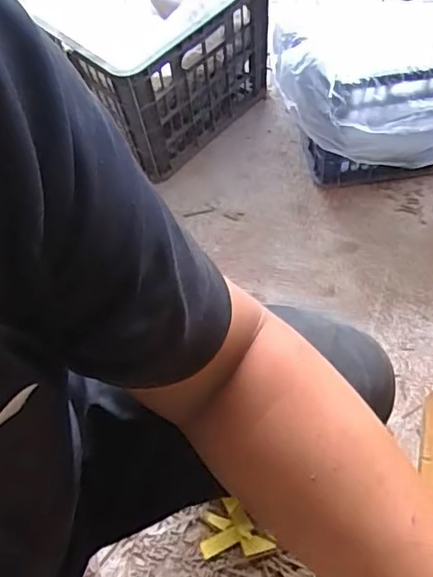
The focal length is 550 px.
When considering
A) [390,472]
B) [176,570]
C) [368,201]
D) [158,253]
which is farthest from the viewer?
[368,201]

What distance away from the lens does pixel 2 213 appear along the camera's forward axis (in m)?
0.20

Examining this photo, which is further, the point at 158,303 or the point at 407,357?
the point at 407,357

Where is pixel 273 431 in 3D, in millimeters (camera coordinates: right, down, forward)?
(31, 76, 310)

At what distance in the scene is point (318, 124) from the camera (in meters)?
0.81

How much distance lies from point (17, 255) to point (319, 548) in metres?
0.22

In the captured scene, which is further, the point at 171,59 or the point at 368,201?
the point at 368,201

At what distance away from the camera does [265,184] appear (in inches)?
41.07

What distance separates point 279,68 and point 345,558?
718 mm

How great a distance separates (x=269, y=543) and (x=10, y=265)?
0.69 meters

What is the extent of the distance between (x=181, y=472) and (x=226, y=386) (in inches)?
6.28

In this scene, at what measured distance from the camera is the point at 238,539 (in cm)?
79.0

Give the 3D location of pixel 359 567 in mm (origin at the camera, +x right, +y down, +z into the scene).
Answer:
(72, 138, 291)

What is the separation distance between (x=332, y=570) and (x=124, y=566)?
57.5cm

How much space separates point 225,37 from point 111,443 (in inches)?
30.24

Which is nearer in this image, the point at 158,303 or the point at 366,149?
the point at 158,303

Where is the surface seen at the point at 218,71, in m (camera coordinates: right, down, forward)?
(0.004, -0.407, 1.000)

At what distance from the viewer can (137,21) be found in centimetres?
108.4

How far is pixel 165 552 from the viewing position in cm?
80.1

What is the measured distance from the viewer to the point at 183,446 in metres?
0.45

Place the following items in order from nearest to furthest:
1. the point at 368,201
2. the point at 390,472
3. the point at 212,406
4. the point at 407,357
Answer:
the point at 390,472 < the point at 212,406 < the point at 407,357 < the point at 368,201

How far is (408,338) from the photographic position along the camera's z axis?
0.89 meters

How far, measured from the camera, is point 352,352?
403 mm
